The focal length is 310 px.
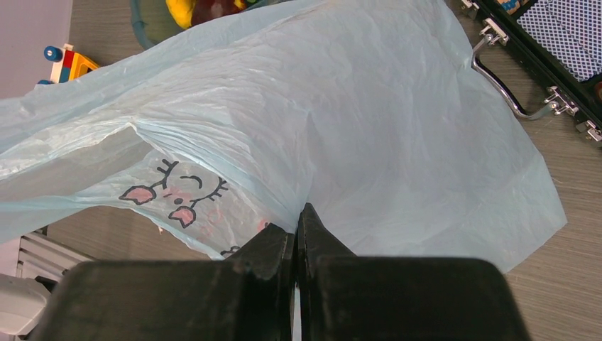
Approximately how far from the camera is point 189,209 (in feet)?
0.540

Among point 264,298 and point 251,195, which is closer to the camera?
point 264,298

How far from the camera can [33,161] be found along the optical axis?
0.132 m

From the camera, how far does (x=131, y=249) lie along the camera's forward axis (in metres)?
0.566

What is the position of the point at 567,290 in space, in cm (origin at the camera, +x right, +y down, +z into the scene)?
(28.0, 12.6, 32.2)

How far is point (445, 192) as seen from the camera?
0.285 metres

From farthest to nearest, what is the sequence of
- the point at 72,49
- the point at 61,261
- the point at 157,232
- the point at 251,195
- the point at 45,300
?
1. the point at 61,261
2. the point at 72,49
3. the point at 157,232
4. the point at 45,300
5. the point at 251,195

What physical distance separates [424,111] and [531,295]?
244 mm

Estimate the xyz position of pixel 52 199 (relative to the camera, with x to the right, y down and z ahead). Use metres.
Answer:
(-0.120, 0.014, 0.146)

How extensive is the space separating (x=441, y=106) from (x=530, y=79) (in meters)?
0.135

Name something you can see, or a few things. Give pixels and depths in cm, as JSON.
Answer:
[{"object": "coloured toy", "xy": [66, 60], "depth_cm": 57.2}]

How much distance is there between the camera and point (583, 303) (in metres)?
0.317

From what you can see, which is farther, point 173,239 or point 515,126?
point 173,239

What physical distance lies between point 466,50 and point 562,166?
0.161 meters

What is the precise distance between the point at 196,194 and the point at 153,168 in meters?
0.025

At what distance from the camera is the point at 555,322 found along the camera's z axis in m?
0.326

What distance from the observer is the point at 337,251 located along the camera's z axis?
0.276 feet

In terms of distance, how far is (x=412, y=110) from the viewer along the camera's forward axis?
26.2 centimetres
